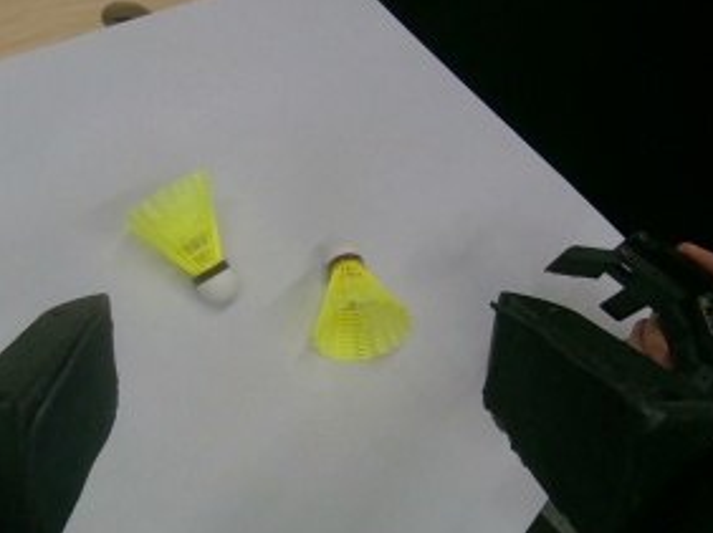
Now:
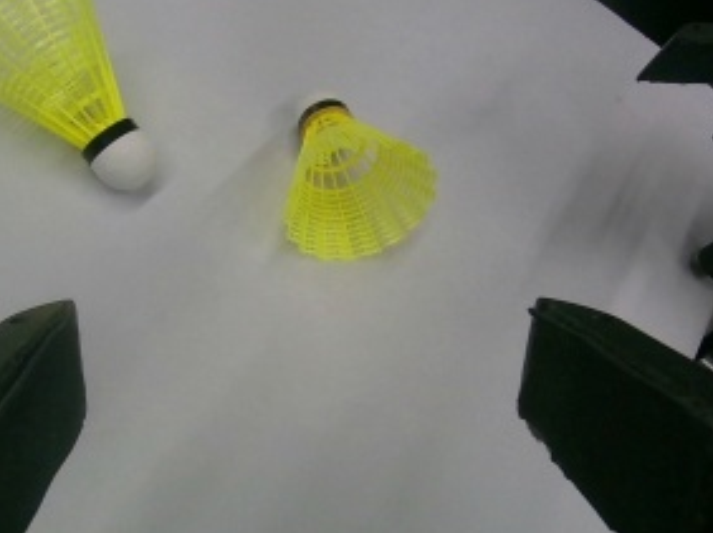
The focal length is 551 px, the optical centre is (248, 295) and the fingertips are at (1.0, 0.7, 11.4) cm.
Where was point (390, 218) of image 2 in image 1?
[381, 336]
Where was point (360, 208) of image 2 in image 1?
[362, 326]
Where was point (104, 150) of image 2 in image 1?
[208, 280]
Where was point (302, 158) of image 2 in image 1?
[329, 294]
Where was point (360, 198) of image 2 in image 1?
[363, 319]
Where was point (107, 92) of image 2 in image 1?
[214, 244]
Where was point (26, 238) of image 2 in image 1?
[153, 330]
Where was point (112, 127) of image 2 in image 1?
[214, 266]
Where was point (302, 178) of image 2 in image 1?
[327, 303]
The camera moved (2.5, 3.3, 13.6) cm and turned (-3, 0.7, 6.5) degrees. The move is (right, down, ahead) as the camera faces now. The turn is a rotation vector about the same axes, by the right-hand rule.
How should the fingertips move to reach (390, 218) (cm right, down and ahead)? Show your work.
Same point in image 1: (381, 336)
Lens distortion: small
Without the rotation = (381, 336) rotated by (3, -0.7, -6.5) degrees = (376, 292)
Disparity in y = 292 - 218 = 74 px
Pixels from centre = 292 - 295 = -3 px
Depth = (focal length × move down - pixels from centre × move ahead) / disparity = (551 × 3.3 - (-3) × 13.6) / 74 = (1818.3 - (-40.8)) / 74 = 1859.1 / 74 = 25.1 cm
Right of the camera = (x - centre x) × depth / focal length = (390 - 248) × 25.1 / 551 = 6.5 cm
Down from the camera = (y - centre y) × depth / focal length = (218 - 295) × 25.1 / 551 = -3.5 cm
Offset = (right, down, depth) - fingertips = (6.5, -3.5, 25.1) - (1.0, 0.7, 11.4) = (5.5, -4.2, 13.7) cm
Between the fingers? no
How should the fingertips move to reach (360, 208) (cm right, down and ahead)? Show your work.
Same point in image 1: (362, 326)
Lens distortion: small
Without the rotation = (362, 326) rotated by (3, -0.7, -6.5) degrees = (356, 284)
Disparity in y = 284 - 208 = 76 px
Pixels from centre = 284 - 295 = -11 px
Depth = (focal length × move down - pixels from centre × move ahead) / disparity = (551 × 3.3 - (-11) × 13.6) / 76 = (1818.3 - (-149.6)) / 76 = 1967.9 / 76 = 25.9 cm
Right of the camera = (x - centre x) × depth / focal length = (360 - 248) × 25.9 / 551 = 5.3 cm
Down from the camera = (y - centre y) × depth / focal length = (208 - 295) × 25.9 / 551 = -4.1 cm
Offset = (right, down, depth) - fingertips = (5.3, -4.1, 25.9) - (1.0, 0.7, 11.4) = (4.3, -4.8, 14.5) cm
Between the fingers? no
